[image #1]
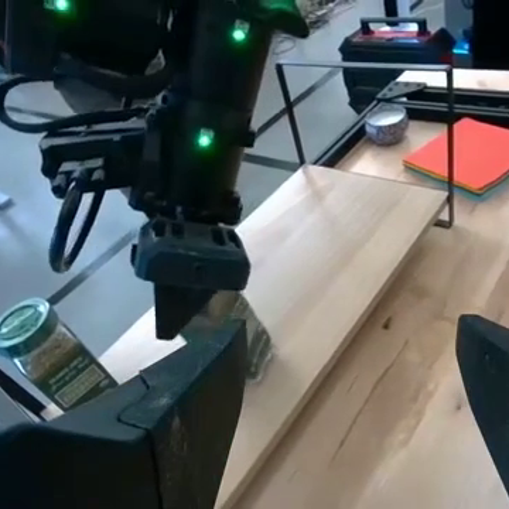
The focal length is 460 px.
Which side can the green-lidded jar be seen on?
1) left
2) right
1) left

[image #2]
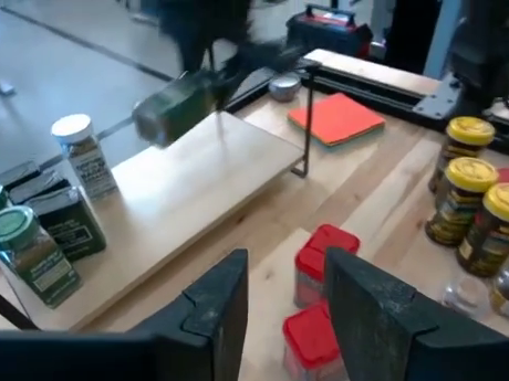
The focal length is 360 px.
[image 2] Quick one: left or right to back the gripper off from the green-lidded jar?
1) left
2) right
2) right

